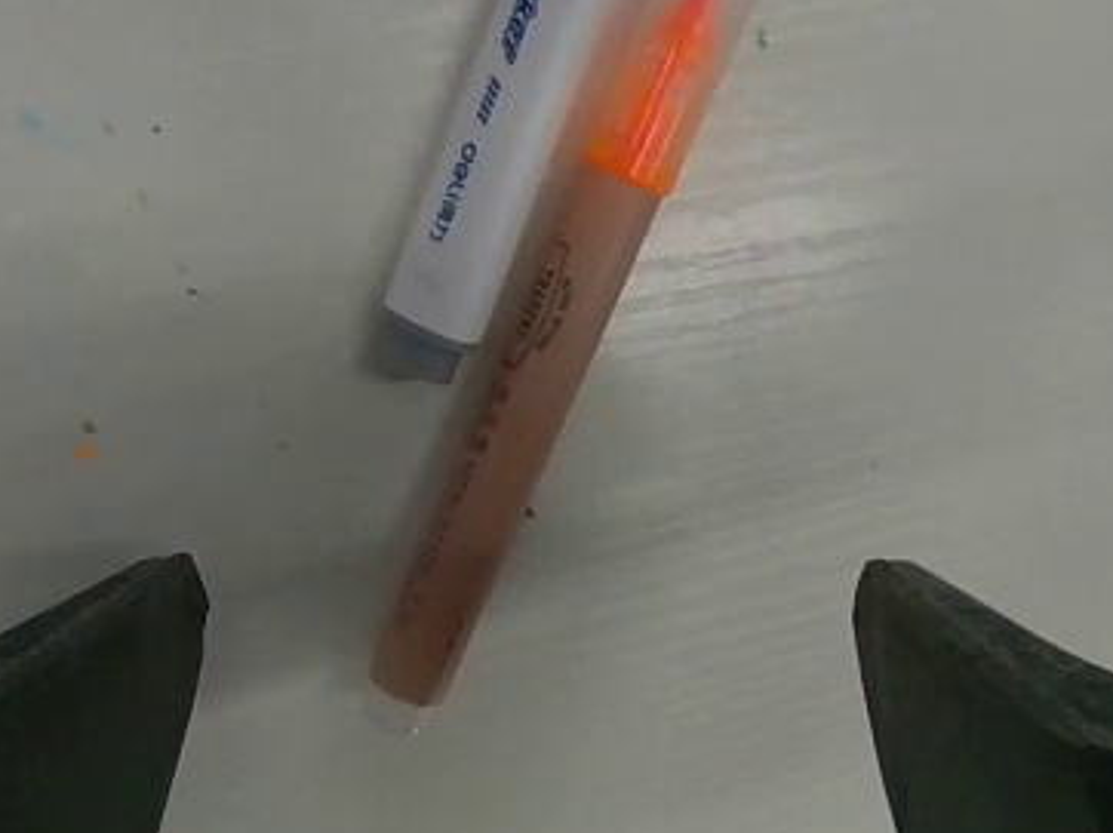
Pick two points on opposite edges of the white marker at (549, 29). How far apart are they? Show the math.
True span ≈ 1.2 cm
Edges: (494, 9), (593, 45)
Apparent span = √((593 − 494)² + (45 − 9)²) = 105 px
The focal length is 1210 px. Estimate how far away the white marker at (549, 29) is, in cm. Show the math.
Distance from the camera = focal length × true span ÷ apparent span = 1210 × 1.2 ÷ 105 = 13.8 cm
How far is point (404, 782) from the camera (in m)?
0.179
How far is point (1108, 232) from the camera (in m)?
0.189
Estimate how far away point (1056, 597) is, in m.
0.215
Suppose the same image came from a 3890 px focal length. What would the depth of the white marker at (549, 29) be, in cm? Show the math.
Distance from the camera = focal length × true span ÷ apparent span = 3890 × 1.2 ÷ 105 = 44.5 cm
